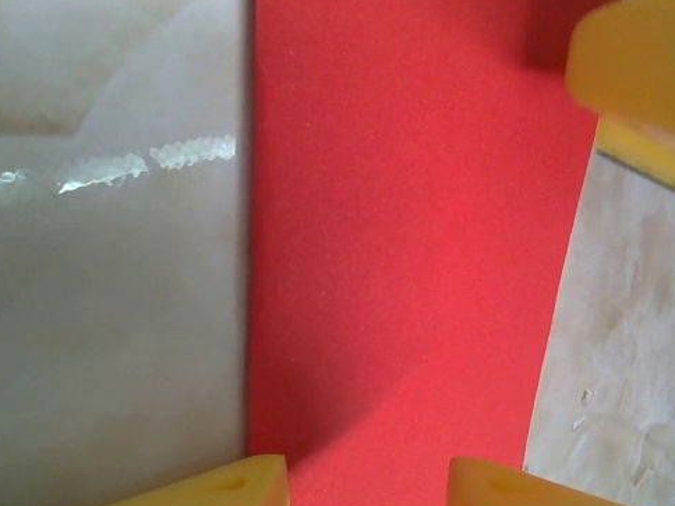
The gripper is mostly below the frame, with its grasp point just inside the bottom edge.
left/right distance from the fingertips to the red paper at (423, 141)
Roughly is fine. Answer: 0.01 m right
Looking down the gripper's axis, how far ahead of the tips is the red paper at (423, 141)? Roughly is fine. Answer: 0.04 m
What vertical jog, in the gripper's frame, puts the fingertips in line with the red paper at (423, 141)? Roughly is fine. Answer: 0.05 m up
